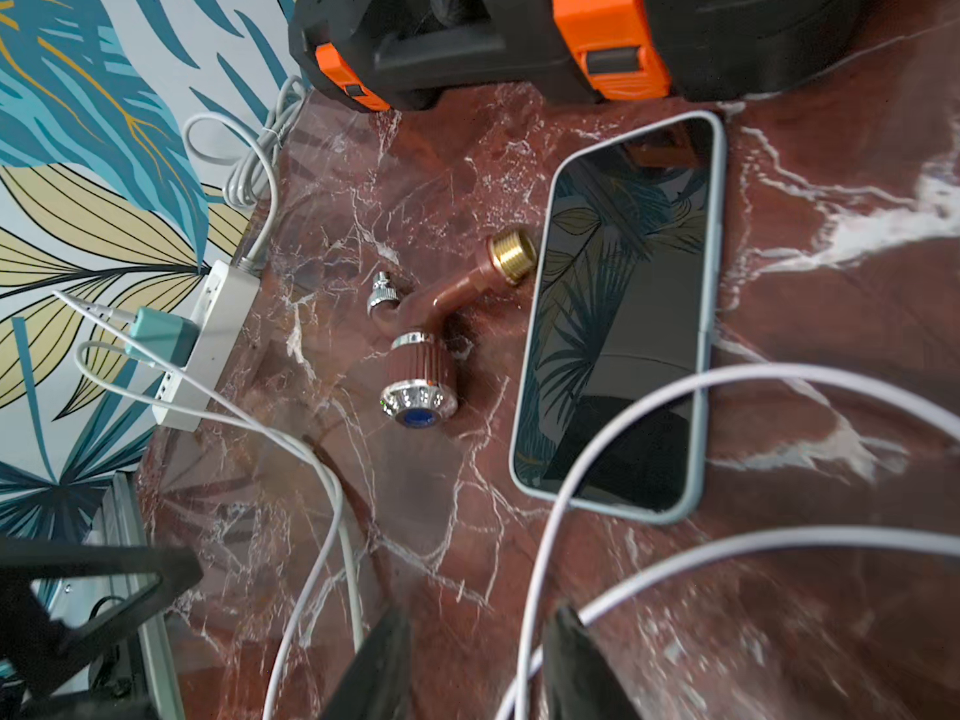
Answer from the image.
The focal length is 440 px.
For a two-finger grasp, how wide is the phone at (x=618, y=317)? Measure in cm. 8 cm
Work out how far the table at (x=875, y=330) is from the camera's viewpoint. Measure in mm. 132 mm
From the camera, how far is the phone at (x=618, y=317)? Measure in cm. 18 cm
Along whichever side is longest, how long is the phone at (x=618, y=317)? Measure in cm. 15 cm
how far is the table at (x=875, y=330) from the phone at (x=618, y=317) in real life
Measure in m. 0.08 m
